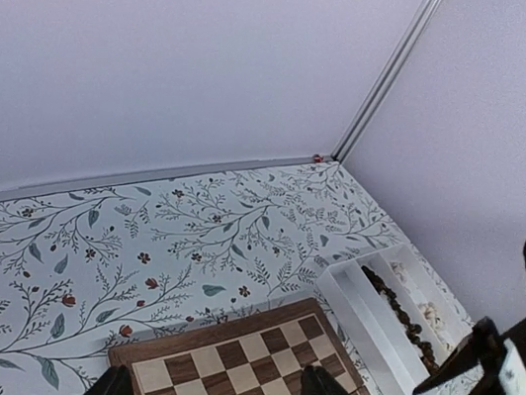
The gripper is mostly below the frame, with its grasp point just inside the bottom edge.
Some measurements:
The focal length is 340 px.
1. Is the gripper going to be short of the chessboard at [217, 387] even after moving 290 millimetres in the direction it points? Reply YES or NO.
NO
